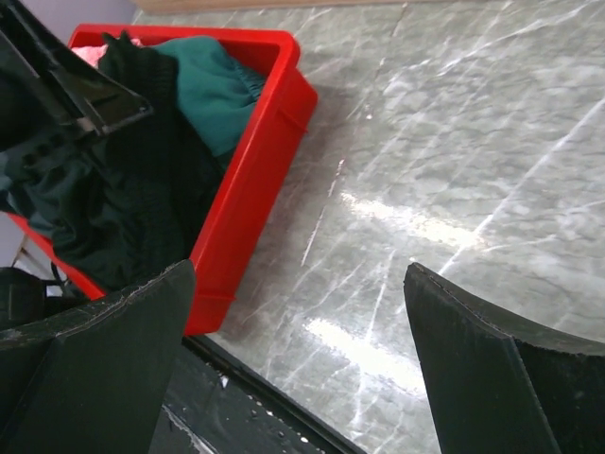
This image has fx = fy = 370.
Query: Would you say point 167,45 lies more than 77 cm from where the camera is?
[A] Yes
[B] No
Result: B
Query: Which sits closer to the camera, point 22,394 or point 179,398, in this frame?
[A] point 179,398
[B] point 22,394
Result: B
Query: Quick one: point 424,249 or point 114,354, which is farther out from the camera?
[A] point 424,249
[B] point 114,354
Result: A
Query: Looking at this photo, what's the depth of point 372,253?
[A] 30.6 cm
[B] 20.5 cm
Result: A
Query: How far would I have to move to get from point 22,394 to point 167,45 in a straight line?
[A] 36.0 cm
[B] 18.7 cm
[C] 9.7 cm
Result: A
Query: What is the depth value of point 70,65?
[A] 53.3 cm
[B] 12.7 cm
[C] 26.0 cm
Result: C
